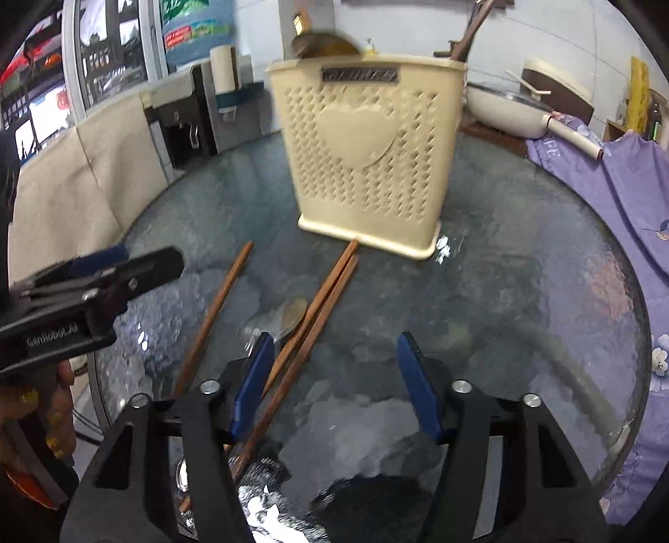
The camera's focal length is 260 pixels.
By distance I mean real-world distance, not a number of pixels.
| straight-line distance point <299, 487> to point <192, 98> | 95 centimeters |
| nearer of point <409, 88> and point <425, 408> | point <425, 408> |
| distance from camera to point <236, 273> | 21 centimeters |
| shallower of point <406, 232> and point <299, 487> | point <299, 487> |
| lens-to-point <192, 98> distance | 60 centimeters |
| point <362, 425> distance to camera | 13 centimeters |
